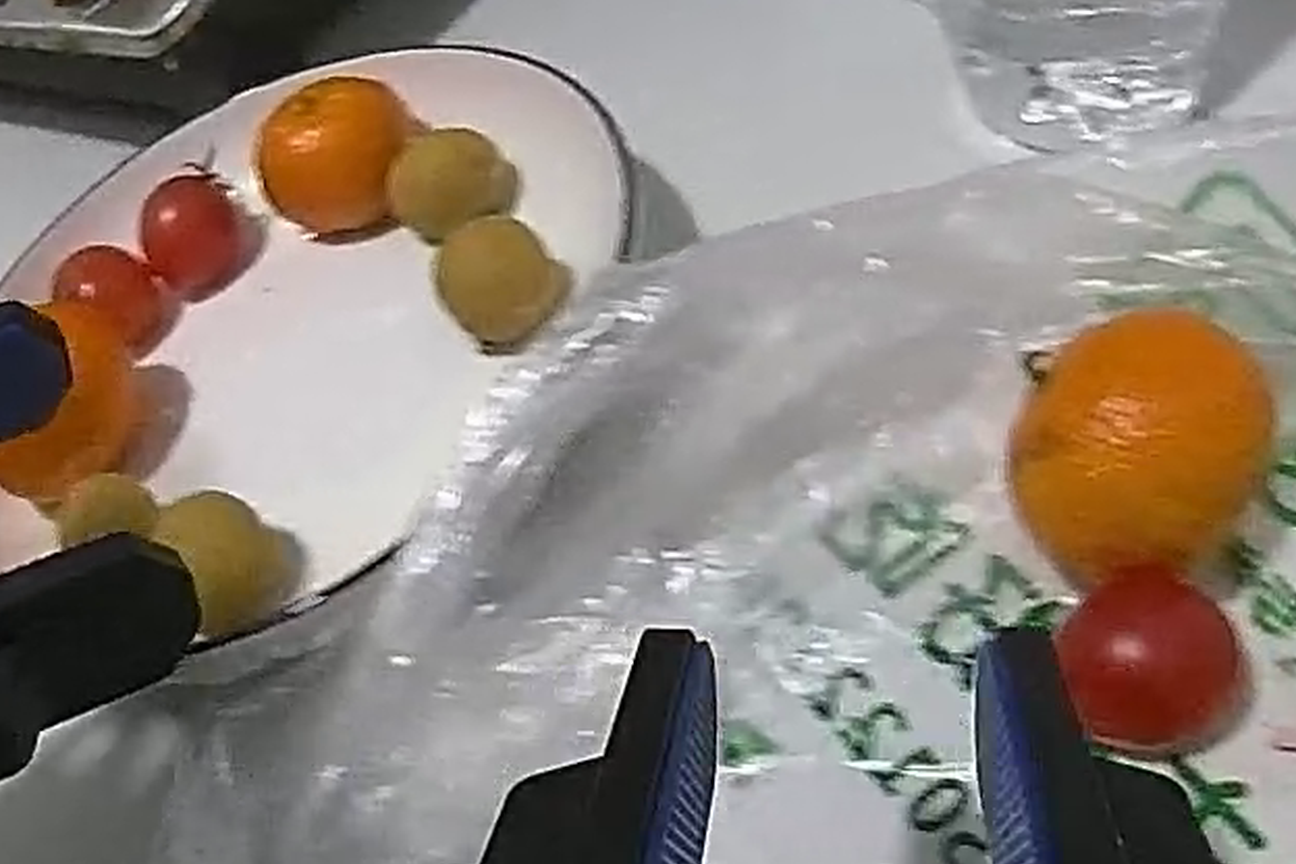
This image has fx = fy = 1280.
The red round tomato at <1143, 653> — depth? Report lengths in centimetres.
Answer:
About 17.5 cm from the camera.
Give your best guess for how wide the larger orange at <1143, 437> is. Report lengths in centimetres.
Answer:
Looks like 3.7 cm.
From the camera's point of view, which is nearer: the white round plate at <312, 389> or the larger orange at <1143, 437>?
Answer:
The nearer one is the larger orange.
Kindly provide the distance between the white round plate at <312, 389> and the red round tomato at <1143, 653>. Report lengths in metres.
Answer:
Just about 0.186 m.
